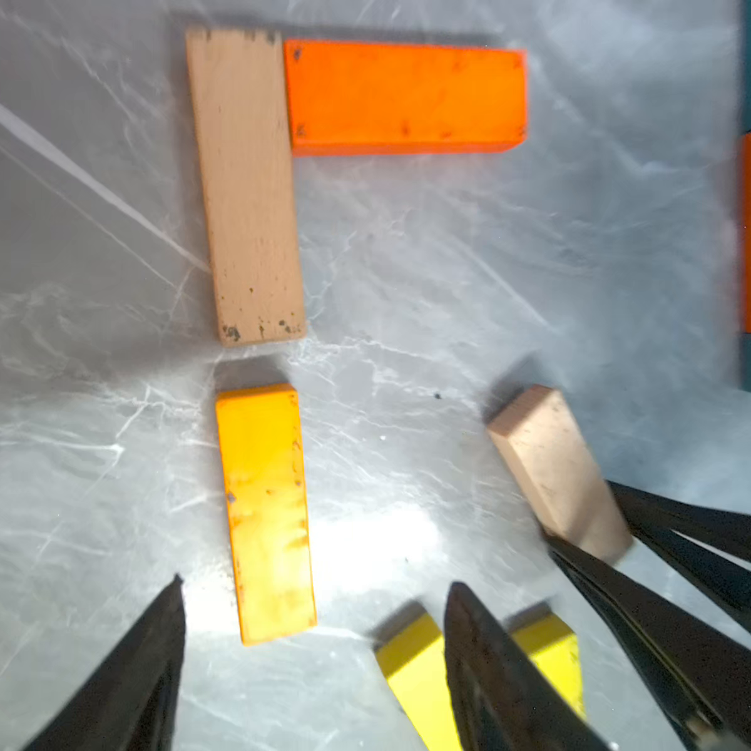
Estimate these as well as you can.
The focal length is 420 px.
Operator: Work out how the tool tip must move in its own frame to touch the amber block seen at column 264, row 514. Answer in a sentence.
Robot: The gripper should go 1.9 cm to the left, 2.1 cm down and 4.8 cm forward.
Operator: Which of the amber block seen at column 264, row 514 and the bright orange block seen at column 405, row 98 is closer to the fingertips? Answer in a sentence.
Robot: The amber block sits closer.
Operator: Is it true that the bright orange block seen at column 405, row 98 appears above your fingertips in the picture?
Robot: Yes.
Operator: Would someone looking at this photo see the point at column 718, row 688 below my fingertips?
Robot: Yes.
